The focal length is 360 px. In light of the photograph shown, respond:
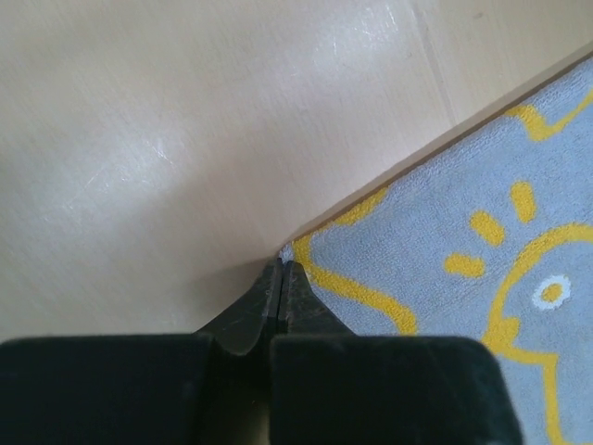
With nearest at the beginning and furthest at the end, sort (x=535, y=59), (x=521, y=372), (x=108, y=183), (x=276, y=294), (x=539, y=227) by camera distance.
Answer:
(x=276, y=294) < (x=108, y=183) < (x=535, y=59) < (x=539, y=227) < (x=521, y=372)

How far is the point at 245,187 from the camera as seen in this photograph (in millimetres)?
135

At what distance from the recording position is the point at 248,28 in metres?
0.120

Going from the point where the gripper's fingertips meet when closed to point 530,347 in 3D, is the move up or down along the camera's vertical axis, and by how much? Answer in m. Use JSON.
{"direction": "down", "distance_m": 0.047}

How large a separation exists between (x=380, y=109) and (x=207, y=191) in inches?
2.84

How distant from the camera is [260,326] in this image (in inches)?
3.17

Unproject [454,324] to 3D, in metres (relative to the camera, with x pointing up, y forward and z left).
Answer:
(-0.047, 0.175, -0.075)

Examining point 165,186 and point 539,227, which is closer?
point 165,186

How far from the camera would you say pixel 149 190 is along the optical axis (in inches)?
5.04

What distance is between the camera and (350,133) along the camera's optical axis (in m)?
0.138

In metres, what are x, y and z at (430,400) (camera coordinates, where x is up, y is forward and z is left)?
(-0.014, 0.030, -0.011)

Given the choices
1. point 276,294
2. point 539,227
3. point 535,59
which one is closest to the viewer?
point 276,294

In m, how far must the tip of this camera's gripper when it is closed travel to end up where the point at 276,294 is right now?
0.045

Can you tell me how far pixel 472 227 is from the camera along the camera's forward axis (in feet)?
0.529

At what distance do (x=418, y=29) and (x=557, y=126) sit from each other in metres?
0.078

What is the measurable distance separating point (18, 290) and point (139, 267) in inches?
1.64

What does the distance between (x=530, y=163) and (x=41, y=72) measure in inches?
7.44

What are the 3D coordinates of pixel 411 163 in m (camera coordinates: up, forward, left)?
(0.026, 0.147, -0.046)

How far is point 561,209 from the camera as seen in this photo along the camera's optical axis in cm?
16.9

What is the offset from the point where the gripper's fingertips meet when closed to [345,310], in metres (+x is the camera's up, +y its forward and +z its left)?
(-0.020, 0.010, -0.026)

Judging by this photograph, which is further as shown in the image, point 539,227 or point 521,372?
point 521,372

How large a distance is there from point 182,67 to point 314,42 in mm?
46

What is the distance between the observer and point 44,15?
0.108m

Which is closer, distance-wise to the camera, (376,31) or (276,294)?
(276,294)

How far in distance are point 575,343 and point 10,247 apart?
0.879ft

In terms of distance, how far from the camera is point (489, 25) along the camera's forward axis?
137 mm

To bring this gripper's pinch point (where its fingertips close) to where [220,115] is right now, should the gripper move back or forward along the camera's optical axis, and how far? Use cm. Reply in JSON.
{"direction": "back", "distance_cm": 2.3}
